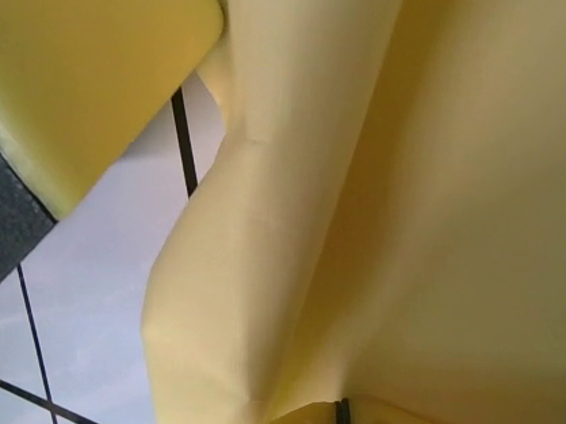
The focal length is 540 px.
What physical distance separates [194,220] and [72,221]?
0.234 feet

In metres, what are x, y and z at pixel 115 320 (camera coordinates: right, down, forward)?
(-0.044, 0.029, 0.144)

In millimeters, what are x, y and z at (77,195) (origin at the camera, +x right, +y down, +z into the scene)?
(-27, -2, 73)

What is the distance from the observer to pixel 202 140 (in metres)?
0.106

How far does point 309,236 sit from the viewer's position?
8.2cm

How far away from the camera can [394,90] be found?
2.96 inches

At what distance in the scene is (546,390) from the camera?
6.7 centimetres

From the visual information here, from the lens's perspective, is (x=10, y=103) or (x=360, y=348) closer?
(x=10, y=103)

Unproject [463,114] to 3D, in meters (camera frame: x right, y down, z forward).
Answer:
(0.024, -0.013, 0.069)

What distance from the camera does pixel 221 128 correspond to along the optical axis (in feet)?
0.334

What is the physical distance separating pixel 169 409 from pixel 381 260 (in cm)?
6.0

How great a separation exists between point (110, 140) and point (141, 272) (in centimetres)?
6.2

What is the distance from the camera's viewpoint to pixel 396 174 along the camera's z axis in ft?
0.254

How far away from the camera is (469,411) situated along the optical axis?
7.6cm

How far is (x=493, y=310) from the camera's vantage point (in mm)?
70

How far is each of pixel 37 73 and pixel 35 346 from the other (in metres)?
0.145

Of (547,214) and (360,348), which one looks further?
(360,348)

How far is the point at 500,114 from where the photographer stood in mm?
65

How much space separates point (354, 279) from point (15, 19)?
0.189ft

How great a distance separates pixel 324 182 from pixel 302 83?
0.014 metres

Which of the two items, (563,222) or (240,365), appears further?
(240,365)
